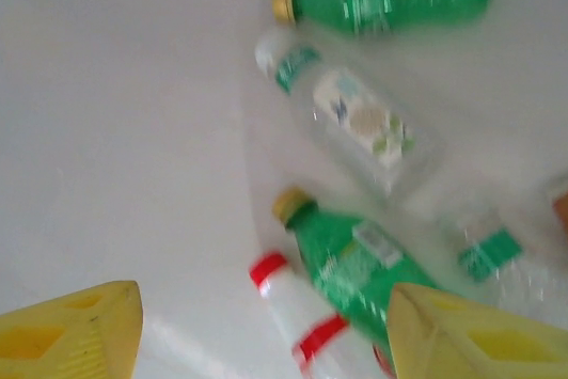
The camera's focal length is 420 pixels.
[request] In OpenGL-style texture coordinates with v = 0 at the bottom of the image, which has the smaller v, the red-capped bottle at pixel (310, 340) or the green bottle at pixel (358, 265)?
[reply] the red-capped bottle
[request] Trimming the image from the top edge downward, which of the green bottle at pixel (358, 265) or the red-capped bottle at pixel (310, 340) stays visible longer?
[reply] the red-capped bottle
